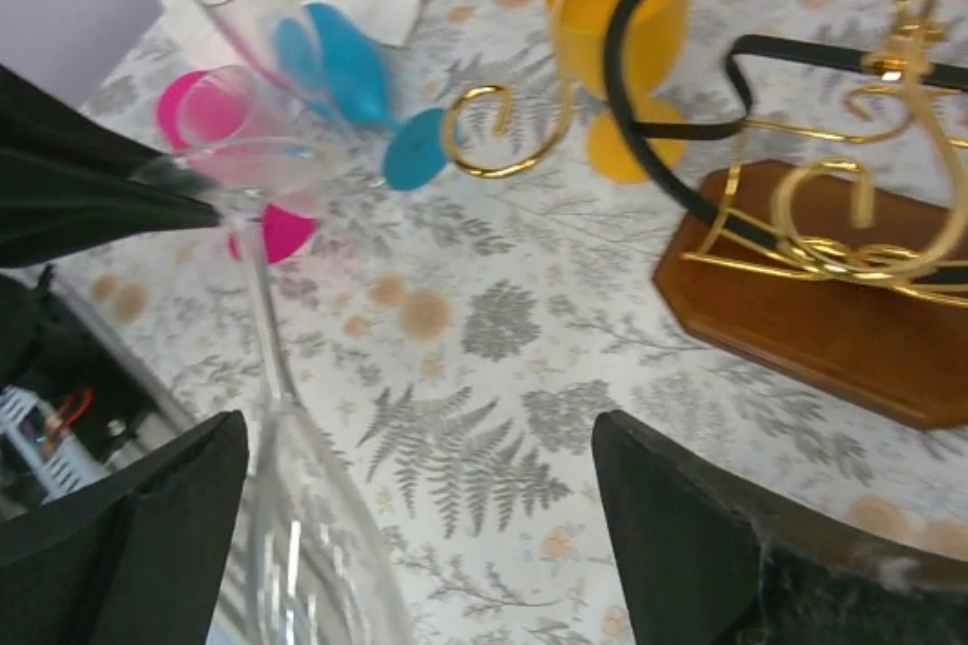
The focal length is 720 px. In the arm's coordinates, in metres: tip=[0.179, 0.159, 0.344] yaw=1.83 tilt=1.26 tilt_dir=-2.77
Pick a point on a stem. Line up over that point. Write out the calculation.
Stem: pixel (248, 232)
Going straight down, the gripper lands at: (611, 540)
Error right in the image ≈ -0.081 m
Error up in the image ≈ 0.082 m
Image right, in the arm's axes = (cos(yaw), sin(yaw)) = (cos(1.83), sin(1.83)) = (-0.256, 0.967)
Image up, in the arm's axes = (-sin(yaw), cos(yaw)) = (-0.967, -0.256)
Move = error right × image right + error up × image up = -0.081 × (-0.256, 0.967) + 0.082 × (-0.967, -0.256) = (-0.059, -0.099) m
Target = tip + move = (0.179, 0.159) + (-0.059, -0.099) = (0.120, 0.060) m
Distance to move = √((-0.059)² + (-0.099)²) = 0.115 m
Lined up before the move (within 0.02 m)? 0.115 ≥ 0.02, so no
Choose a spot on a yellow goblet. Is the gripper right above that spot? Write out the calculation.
Yellow goblet: pixel (659, 22)
Going straight down, the gripper lands at: (611, 540)
Error right in the image ≈ 0.067 m
Error up in the image ≈ 0.255 m
Image right, in the arm's axes = (cos(yaw), sin(yaw)) = (cos(1.83), sin(1.83)) = (-0.256, 0.967)
Image up, in the arm's axes = (-sin(yaw), cos(yaw)) = (-0.967, -0.256)
Move = error right × image right + error up × image up = 0.067 × (-0.256, 0.967) + 0.255 × (-0.967, -0.256) = (-0.264, 0.000) m
Target = tip + move = (0.179, 0.159) + (-0.264, 0.000) = (-0.085, 0.159) m
Distance to move = √((-0.264)² + 0.000²) = 0.264 m
Lined up (within 0.02 m)? 0.264 ≥ 0.02, so no
